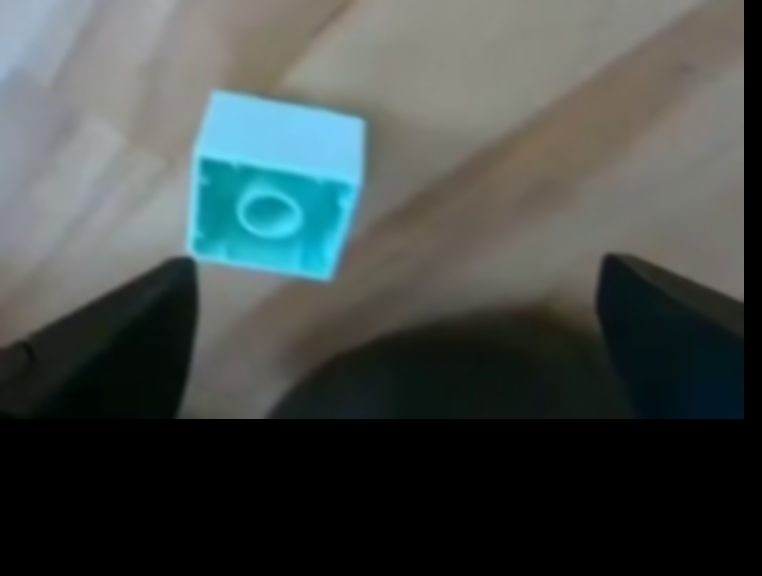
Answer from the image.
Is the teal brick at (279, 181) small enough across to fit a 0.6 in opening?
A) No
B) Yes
A

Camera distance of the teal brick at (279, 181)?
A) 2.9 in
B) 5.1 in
B

